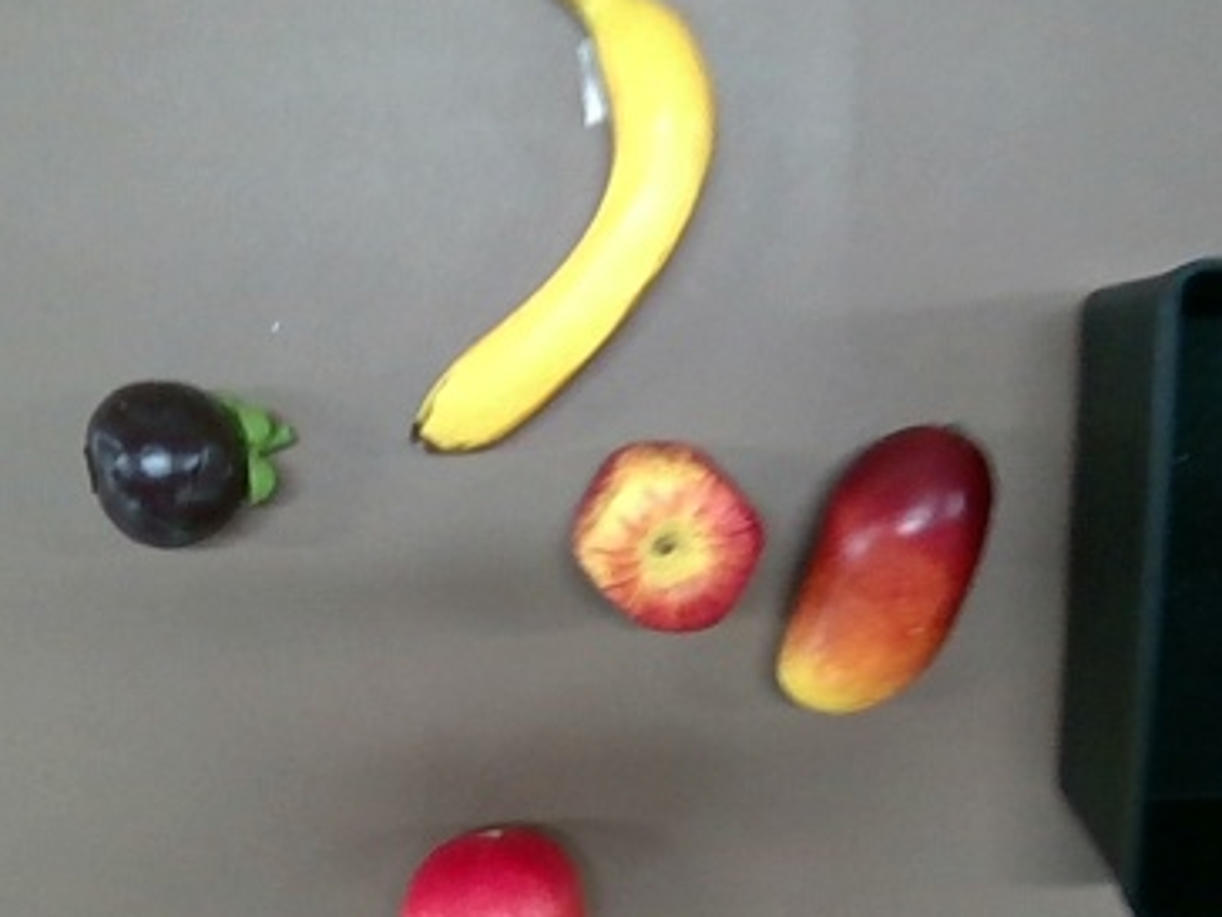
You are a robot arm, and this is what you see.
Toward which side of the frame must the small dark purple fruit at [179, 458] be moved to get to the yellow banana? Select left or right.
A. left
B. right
B. right
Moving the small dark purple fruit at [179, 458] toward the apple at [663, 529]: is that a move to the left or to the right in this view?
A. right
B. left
A. right
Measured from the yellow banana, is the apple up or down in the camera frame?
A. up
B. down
B. down
